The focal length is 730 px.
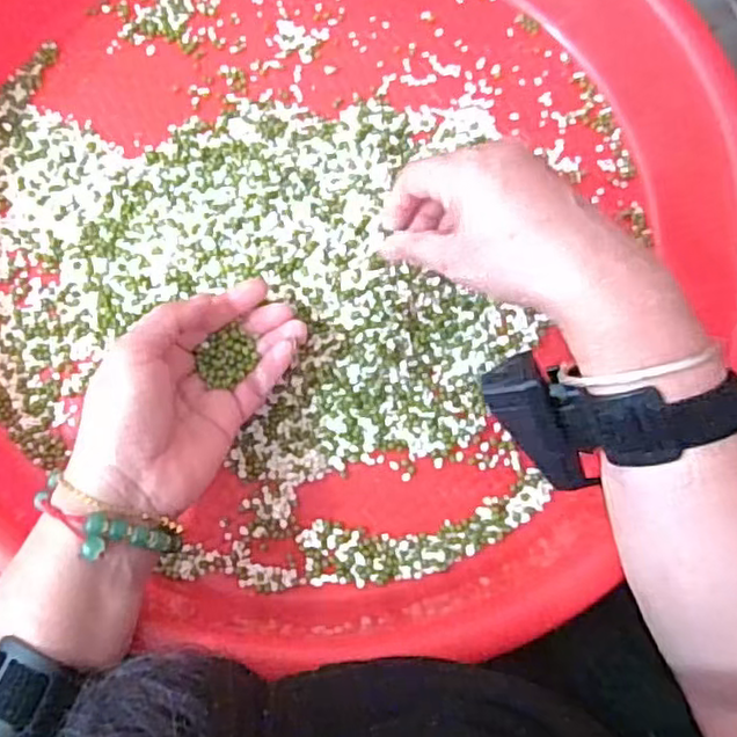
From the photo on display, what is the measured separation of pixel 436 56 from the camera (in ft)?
1.668

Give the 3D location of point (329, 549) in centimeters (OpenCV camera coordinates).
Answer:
(-2.6, 10.5, 43.5)

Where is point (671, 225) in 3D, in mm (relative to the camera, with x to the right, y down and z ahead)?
(183, -91, 490)

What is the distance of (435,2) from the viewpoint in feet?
1.710

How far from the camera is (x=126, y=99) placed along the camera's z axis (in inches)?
18.68

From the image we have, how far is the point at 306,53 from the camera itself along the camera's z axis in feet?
1.634

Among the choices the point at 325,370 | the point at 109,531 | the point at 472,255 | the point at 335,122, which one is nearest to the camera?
the point at 109,531

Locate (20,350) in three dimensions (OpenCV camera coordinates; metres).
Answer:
(-0.219, -0.011, 0.428)

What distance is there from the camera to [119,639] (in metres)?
0.328

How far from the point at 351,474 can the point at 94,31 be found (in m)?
0.357

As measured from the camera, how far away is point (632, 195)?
20.11 inches

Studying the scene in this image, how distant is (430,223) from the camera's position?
427 millimetres

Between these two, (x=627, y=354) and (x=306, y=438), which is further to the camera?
(x=306, y=438)

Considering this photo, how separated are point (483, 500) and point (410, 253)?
15.6 cm

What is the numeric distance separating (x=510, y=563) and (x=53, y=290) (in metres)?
0.323

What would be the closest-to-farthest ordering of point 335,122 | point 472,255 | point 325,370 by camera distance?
1. point 472,255
2. point 325,370
3. point 335,122

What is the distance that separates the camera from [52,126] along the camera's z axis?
1.513 feet

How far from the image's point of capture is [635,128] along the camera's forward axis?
0.509m

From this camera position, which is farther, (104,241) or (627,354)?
(104,241)

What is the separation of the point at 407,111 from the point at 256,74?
107mm

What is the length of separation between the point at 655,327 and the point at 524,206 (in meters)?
0.076

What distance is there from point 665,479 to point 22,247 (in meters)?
0.384
